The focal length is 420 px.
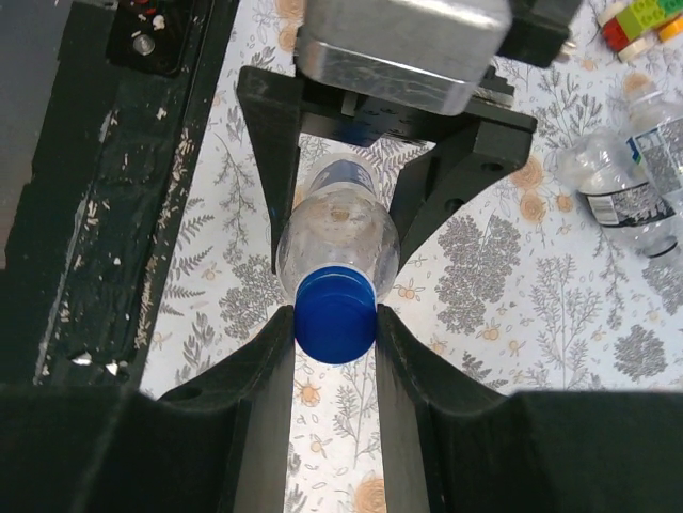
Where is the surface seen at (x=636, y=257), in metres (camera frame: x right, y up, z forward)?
(0.325, 0.005, 0.457)

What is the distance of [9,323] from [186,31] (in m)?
0.32

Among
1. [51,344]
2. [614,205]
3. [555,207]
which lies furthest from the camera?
[555,207]

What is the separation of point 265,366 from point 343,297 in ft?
0.18

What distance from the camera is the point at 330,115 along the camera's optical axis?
18.7 centimetres

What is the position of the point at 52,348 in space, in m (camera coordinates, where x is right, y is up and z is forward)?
(-0.259, -0.078, 0.371)

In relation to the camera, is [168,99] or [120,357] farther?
[168,99]

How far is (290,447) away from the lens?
0.10 meters

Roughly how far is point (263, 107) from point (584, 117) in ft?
1.51

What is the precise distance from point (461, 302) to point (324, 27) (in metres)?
0.37

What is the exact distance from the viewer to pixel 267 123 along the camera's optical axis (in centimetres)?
15.1

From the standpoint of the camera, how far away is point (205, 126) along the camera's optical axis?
414mm

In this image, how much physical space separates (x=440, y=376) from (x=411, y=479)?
0.02 meters

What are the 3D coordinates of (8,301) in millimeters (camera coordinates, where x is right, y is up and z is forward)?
(-296, -36, 368)

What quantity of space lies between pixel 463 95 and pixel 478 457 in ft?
0.26

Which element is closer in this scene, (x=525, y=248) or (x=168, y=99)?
(x=168, y=99)

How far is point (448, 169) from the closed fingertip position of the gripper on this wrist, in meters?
0.07

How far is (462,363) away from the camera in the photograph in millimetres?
417

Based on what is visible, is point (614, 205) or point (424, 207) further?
point (614, 205)

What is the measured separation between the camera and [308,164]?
1.376ft

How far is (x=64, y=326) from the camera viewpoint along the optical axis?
0.38 metres

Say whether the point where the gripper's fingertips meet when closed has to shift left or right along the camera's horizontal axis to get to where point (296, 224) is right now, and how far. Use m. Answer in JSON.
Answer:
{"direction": "left", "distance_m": 0.019}

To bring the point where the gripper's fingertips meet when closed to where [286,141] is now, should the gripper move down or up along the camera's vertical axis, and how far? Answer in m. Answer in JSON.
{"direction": "up", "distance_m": 0.066}

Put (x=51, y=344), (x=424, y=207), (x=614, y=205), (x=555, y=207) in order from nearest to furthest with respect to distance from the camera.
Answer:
(x=424, y=207)
(x=51, y=344)
(x=614, y=205)
(x=555, y=207)

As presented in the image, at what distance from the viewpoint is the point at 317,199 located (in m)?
0.19

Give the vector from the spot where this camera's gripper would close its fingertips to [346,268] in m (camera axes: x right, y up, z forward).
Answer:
(0.003, 0.016, 0.008)

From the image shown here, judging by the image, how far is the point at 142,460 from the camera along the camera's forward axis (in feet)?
0.12
